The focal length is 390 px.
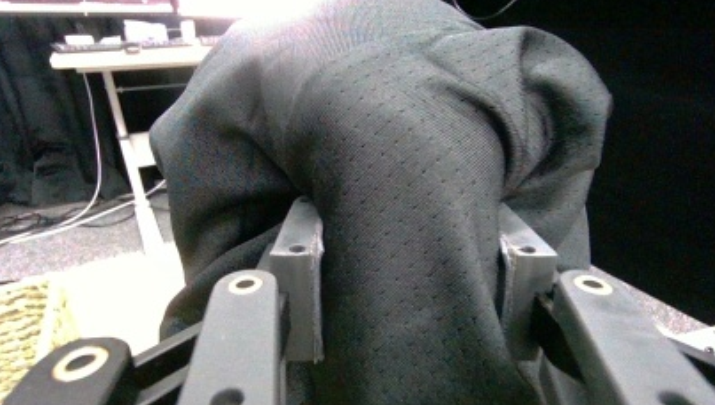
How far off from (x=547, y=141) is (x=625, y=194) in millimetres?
1189

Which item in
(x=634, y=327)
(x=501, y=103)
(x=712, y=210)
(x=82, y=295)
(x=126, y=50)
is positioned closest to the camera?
(x=634, y=327)

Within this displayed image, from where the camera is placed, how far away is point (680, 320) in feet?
1.800

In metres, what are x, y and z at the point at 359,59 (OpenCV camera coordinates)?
(0.000, -0.032, 0.086)

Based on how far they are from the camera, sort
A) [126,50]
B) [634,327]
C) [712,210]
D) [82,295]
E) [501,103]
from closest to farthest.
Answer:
[634,327] → [501,103] → [82,295] → [712,210] → [126,50]

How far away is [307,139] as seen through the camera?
86 millimetres

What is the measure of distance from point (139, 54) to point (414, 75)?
1.426 m

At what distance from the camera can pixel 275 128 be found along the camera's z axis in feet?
0.310

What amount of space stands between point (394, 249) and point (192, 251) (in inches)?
2.94

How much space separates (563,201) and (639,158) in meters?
1.138

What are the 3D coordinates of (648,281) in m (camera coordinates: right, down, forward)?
(0.806, 0.219, 1.060)

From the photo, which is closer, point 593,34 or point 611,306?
point 611,306

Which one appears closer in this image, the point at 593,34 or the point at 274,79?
the point at 274,79

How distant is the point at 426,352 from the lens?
74mm

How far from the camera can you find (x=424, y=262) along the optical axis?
7.6 centimetres

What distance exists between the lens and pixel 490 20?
49.74 inches

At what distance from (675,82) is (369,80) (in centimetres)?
114.1

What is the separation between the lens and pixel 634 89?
97.8 centimetres

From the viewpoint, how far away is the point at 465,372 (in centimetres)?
7.3

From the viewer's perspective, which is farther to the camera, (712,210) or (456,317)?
(712,210)

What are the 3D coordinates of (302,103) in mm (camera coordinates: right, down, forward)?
(-12, -22, 87)

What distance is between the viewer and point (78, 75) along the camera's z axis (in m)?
1.558

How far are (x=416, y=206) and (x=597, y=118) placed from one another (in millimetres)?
52
